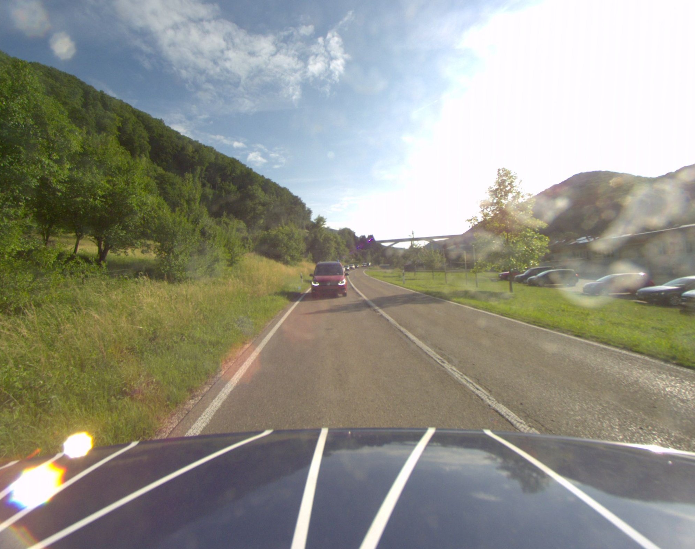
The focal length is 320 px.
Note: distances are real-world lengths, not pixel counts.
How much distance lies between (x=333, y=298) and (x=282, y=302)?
291cm

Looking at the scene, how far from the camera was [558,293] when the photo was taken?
2413cm

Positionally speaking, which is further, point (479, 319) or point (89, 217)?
point (89, 217)

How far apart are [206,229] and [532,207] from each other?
63.1ft

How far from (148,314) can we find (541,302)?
50.7ft

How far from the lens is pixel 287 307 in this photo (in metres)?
12.9

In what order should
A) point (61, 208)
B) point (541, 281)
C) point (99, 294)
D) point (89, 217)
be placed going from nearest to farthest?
point (99, 294) < point (61, 208) < point (89, 217) < point (541, 281)

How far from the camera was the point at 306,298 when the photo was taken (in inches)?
632

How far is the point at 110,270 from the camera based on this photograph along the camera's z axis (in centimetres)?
1440

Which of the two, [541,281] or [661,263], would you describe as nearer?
[541,281]

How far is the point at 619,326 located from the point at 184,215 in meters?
17.8

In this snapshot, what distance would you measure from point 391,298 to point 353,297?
223 centimetres

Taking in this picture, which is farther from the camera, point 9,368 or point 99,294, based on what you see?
point 99,294

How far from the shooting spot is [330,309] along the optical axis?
38.6ft

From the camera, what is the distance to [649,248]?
40.4 meters

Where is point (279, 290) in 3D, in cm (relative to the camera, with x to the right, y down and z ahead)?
(-418, 96, 1865)

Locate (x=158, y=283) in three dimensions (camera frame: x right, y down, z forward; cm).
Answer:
(-801, 40, 1275)

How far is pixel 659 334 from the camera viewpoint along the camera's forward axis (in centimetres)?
865

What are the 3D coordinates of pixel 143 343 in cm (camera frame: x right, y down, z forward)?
(-439, 148, 647)

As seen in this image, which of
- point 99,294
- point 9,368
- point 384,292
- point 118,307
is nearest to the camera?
point 9,368

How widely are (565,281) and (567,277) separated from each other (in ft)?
1.35

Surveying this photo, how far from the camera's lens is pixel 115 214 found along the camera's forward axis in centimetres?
1324

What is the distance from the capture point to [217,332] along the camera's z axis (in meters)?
7.42
